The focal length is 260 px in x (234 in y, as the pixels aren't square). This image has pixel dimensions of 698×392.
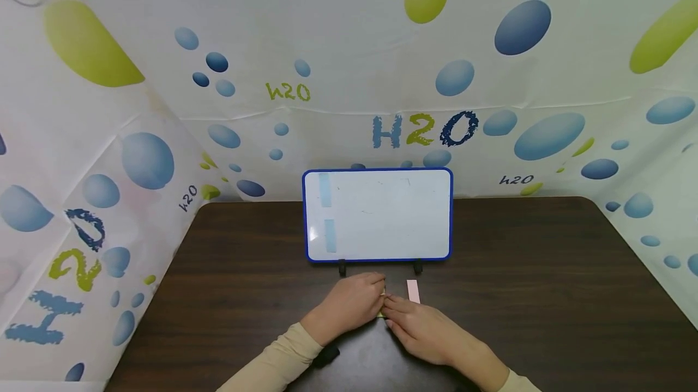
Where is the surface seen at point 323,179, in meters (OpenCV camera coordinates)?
(-0.067, -0.035, 0.517)

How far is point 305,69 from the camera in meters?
0.407

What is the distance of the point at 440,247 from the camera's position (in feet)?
1.741

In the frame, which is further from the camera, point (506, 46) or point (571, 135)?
point (571, 135)

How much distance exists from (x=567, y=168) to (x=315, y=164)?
613mm

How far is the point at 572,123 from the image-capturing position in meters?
0.489

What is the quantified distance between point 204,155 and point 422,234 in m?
0.506

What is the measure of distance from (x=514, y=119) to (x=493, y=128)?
0.036 metres

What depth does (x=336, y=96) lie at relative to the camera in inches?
17.34

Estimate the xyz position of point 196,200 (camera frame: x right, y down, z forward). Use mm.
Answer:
(-402, 14, 655)

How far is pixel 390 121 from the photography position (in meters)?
0.473

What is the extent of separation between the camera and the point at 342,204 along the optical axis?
52.5 centimetres

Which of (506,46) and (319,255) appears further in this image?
(319,255)

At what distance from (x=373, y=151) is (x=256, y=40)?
0.286 m

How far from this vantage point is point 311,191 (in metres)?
0.520

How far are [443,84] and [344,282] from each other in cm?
39.7

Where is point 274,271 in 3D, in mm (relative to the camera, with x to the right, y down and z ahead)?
(-171, 177, 546)

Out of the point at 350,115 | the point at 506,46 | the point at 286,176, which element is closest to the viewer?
the point at 506,46

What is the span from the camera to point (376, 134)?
19.49 inches

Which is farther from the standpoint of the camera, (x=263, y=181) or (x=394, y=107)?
(x=263, y=181)

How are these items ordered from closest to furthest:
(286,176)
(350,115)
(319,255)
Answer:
(350,115) < (319,255) < (286,176)

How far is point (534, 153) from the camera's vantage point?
1.796 ft

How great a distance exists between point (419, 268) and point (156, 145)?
59.9 cm
